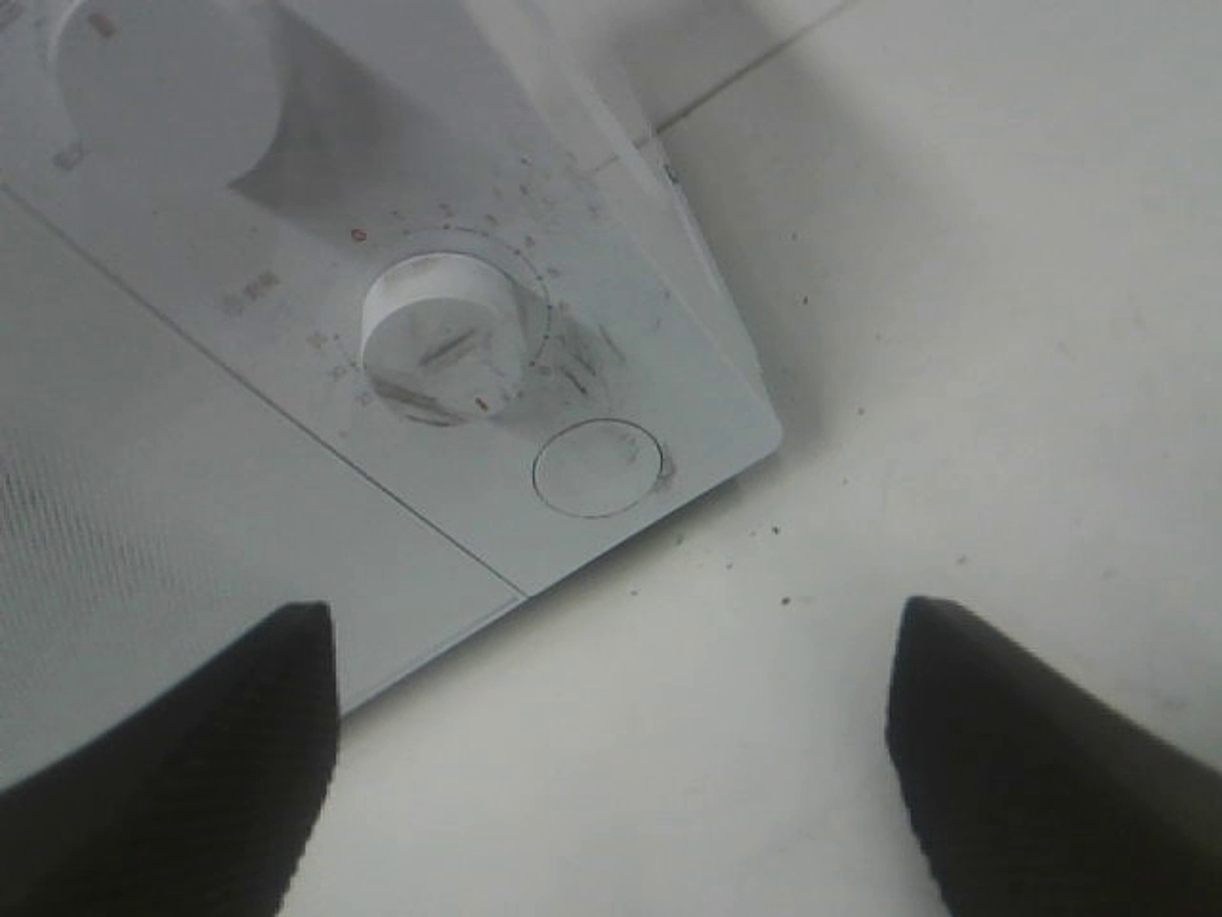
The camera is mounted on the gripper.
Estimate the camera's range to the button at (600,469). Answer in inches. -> It's roughly 10.2 inches from the lens.
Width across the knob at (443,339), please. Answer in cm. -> It measures about 3.5 centimetres.
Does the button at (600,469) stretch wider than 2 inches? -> nope
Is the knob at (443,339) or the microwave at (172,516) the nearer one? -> The knob is in front.
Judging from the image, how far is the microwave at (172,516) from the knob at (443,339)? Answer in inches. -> About 3.8 inches.
